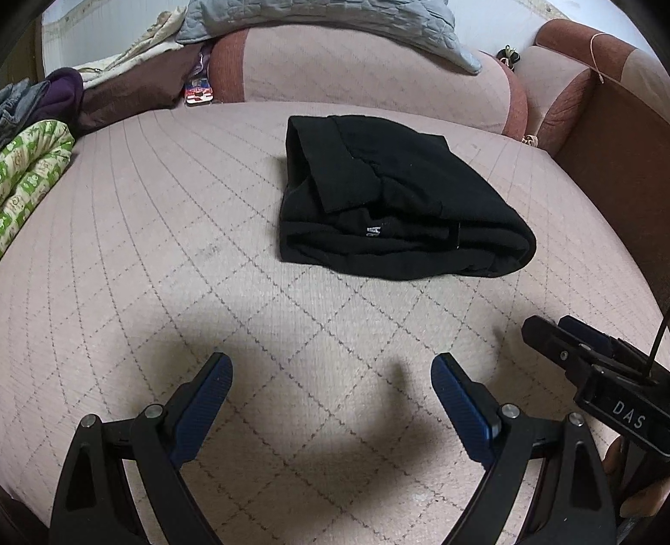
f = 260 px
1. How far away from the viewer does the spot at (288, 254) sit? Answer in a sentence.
The distance from the camera to the spot at (288, 254) is 17.5 centimetres.
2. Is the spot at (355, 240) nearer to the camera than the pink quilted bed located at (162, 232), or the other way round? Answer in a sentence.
Of the pink quilted bed located at (162, 232) and the spot at (355, 240), the camera is closer to the spot at (355, 240).
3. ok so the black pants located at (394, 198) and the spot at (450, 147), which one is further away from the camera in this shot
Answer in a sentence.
Of the black pants located at (394, 198) and the spot at (450, 147), the one sitting further away is the spot at (450, 147).
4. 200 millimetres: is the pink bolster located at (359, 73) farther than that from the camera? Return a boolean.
True
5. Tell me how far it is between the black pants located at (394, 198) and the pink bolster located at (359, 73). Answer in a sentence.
The estimated distance from the pink bolster located at (359, 73) to the black pants located at (394, 198) is 47.0 centimetres.
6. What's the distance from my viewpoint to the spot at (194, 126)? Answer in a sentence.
The camera sees the spot at (194, 126) at a depth of 33.7 centimetres.
